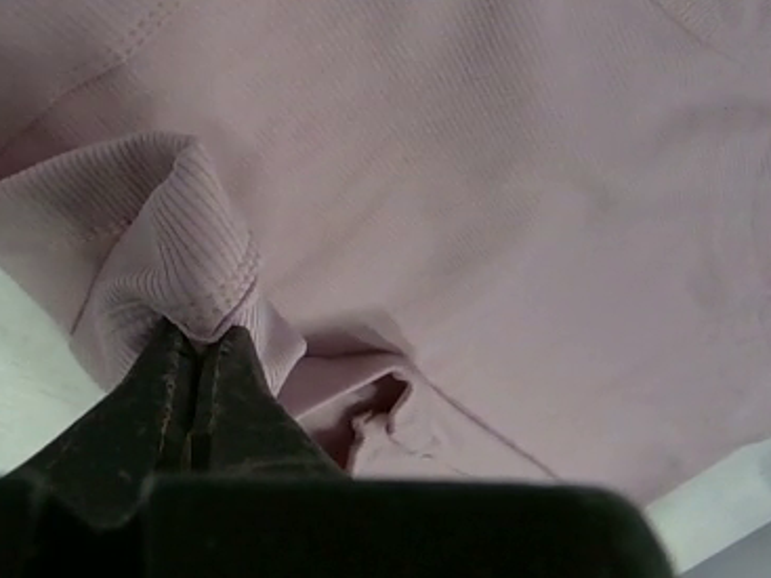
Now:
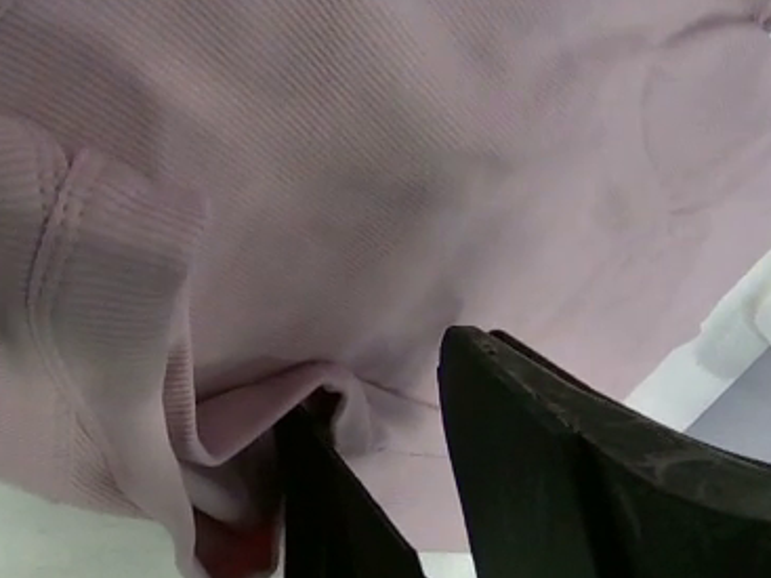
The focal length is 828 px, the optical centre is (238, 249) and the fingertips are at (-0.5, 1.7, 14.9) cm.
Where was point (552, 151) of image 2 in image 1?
[660, 202]
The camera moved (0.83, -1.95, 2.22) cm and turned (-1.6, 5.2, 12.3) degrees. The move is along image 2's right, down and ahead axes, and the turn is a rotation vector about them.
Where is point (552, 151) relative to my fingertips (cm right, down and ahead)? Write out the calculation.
Match in image 1: (660, 202)
Lens distortion: small
With the camera's turn undone = (660, 202) rotated by (1.6, -5.2, -12.3) degrees = (550, 103)
Disparity in y = 103 − 151 = -48 px
Pixels from centre = 103 − 249 = -146 px
Depth = (focal length × move down − pixels from centre × move ahead) ÷ disparity = (828 × (-1.95) − (-146) × 2.22) ÷ (-48) = (-1614.6 − (-324.12)) ÷ (-48) = -1290.48 ÷ (-48) = 26.9 cm
Right of the camera = (x − centre x) × depth ÷ focal length = (552 − 238) × 26.9 ÷ 828 = 10.2 cm
Down from the camera = (y − centre y) × depth ÷ focal length = (151 − 249) × 26.9 ÷ 828 = -3.2 cm
From the fingertips = (right, down, depth) − fingertips = (10.2, -3.2, 26.9) − (-0.5, 1.7, 14.9) = (10.7, -4.9, 12.0) cm
Between the fingers? no
